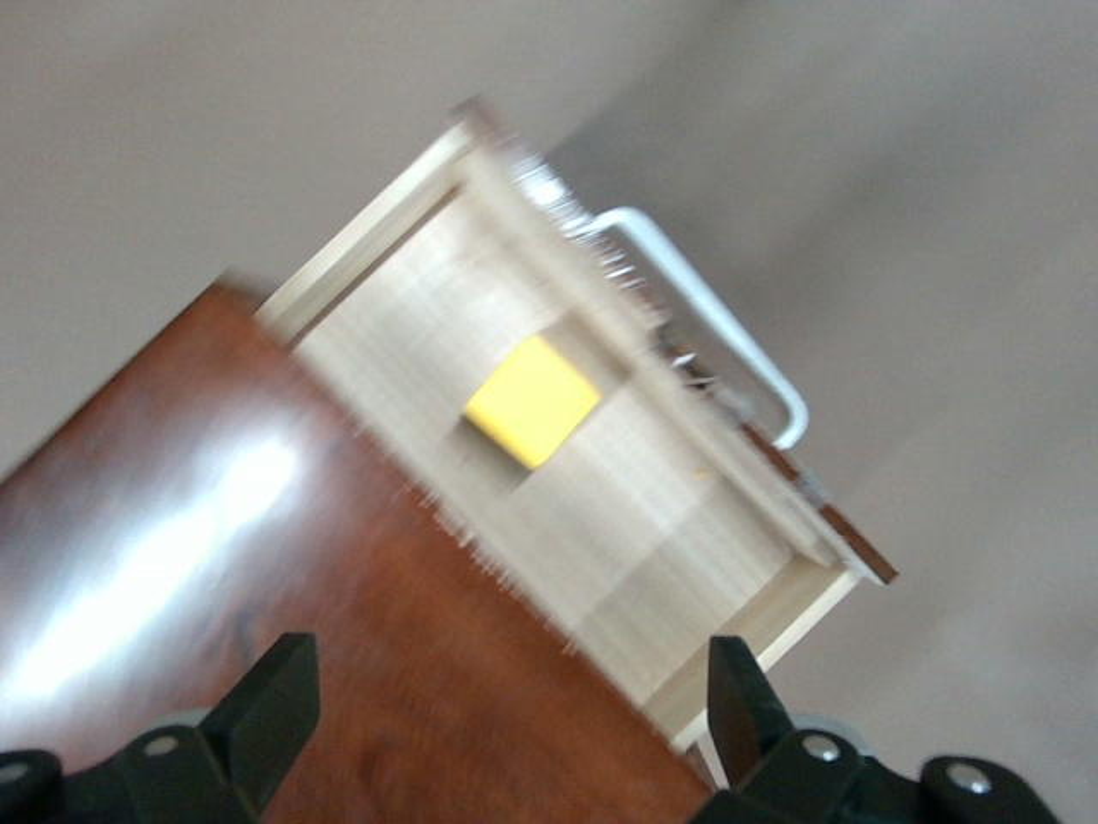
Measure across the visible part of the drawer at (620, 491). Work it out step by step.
Actual size ≈ 33.5 cm
Endpoints: (371, 204), (769, 663)
Size in the image = sqrt((769 - 371)^2 + (663 - 204)^2) = 608 px
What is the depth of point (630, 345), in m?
0.375
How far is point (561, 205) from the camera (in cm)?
32.0
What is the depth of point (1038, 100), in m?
0.508
